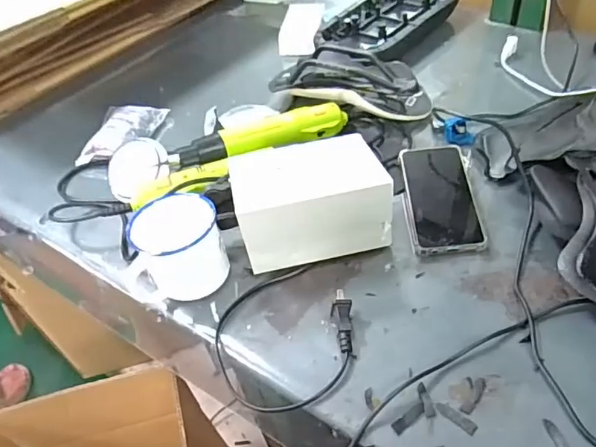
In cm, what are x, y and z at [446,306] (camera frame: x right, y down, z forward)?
(15.2, 8.5, 49.0)

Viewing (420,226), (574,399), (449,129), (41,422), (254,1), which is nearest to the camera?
(574,399)

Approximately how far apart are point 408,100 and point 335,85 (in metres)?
0.11

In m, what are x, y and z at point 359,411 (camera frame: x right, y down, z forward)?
(0.055, 0.166, 0.419)

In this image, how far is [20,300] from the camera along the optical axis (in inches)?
41.64

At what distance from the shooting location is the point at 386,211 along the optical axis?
1.731 ft

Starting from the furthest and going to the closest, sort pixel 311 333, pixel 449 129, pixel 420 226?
pixel 449 129, pixel 420 226, pixel 311 333

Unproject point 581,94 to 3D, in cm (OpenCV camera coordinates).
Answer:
(40.2, -17.8, 70.1)

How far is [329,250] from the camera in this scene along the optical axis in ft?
1.81

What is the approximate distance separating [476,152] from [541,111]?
0.420ft

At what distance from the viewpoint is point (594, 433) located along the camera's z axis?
37.4cm

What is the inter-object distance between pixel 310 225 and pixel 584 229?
27.6 cm

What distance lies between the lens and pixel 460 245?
1.768 ft

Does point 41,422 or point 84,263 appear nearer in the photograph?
point 84,263

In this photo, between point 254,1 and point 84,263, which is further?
point 254,1

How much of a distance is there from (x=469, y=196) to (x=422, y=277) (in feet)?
0.41

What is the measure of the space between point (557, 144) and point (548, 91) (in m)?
0.19

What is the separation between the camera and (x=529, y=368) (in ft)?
1.39

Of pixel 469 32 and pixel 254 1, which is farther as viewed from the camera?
pixel 254 1

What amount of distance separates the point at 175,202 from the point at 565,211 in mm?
402

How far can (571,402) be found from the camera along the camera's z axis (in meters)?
0.40

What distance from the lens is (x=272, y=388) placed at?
0.45m

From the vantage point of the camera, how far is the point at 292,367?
46.5 centimetres
